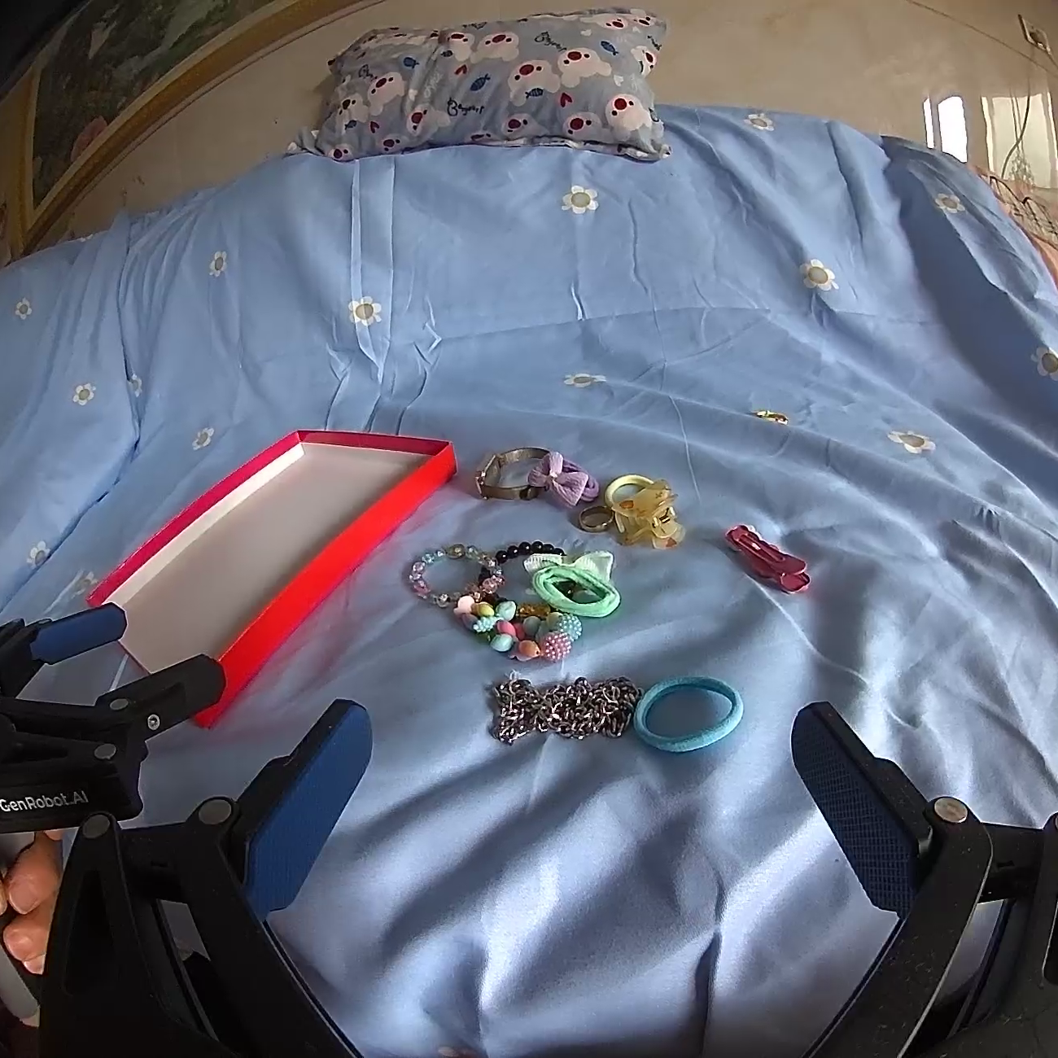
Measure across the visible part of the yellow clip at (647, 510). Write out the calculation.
Physical size ≈ 4.1 cm
Edges: (610, 521), (673, 504)
Apparent size = √((673 - 610)² + (521 - 504)²) = 65 px
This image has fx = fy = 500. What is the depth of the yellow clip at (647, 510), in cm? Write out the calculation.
Distance from the camera = focal length × physical size / apparent size = 500 × 4.1 / 65 = 31.5 cm
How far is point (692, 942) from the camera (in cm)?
11.8
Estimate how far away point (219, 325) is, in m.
0.58
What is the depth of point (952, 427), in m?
0.40
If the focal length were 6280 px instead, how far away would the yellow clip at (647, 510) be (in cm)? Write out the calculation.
Distance from the camera = focal length × physical size / apparent size = 6280 × 4.1 / 65 = 396.1 cm
